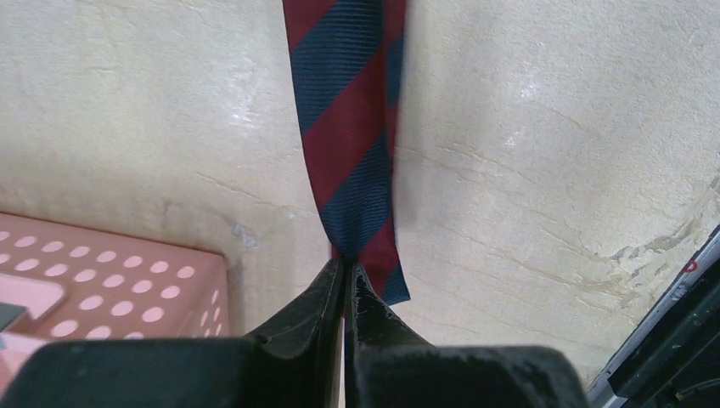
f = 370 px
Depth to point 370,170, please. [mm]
146 millimeters
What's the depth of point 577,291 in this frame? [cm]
21.9 centimeters
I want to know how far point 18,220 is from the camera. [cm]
21.1 centimeters
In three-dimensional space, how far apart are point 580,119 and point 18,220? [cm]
30.6 centimeters
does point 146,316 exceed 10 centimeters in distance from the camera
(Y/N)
Y
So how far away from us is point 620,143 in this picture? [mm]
168 millimeters
